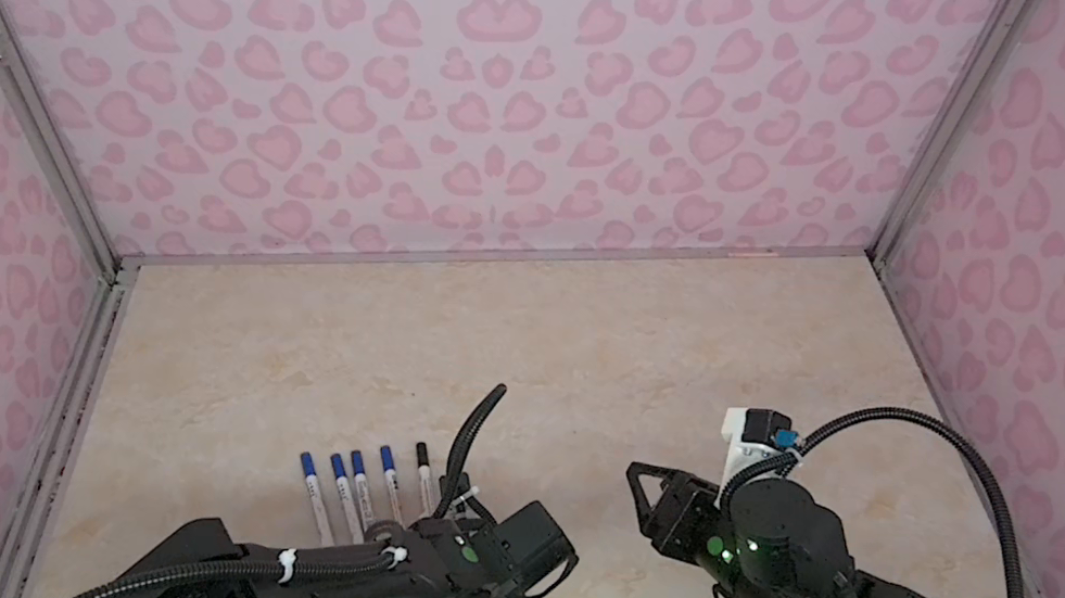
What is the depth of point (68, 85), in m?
1.037
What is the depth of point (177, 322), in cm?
117.5
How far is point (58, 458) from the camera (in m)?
1.044
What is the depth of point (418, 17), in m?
0.986
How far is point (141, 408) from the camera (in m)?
1.068
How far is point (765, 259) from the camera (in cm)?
124.1
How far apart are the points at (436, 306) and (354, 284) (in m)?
0.131
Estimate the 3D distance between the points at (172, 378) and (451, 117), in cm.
51.5
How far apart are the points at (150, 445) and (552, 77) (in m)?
0.694
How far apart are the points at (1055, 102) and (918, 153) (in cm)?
20.6
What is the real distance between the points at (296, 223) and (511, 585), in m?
0.709
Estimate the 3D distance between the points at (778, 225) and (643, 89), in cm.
33.3
